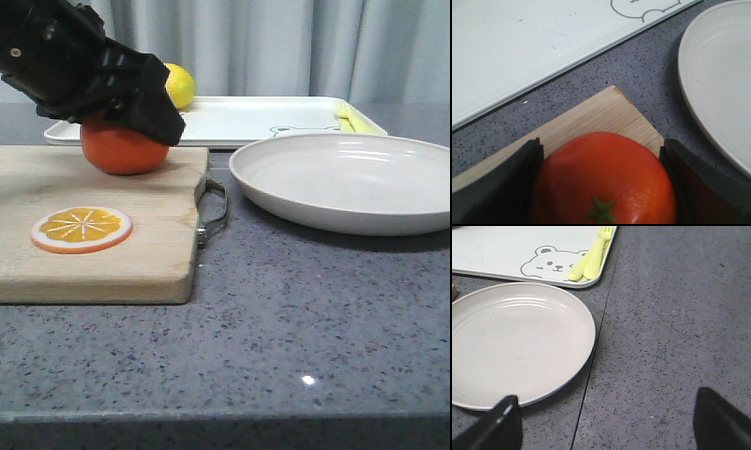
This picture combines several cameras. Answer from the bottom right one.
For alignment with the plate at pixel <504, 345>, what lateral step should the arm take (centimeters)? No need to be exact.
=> left by 13
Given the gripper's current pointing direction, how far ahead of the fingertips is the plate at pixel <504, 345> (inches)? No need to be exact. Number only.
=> 11
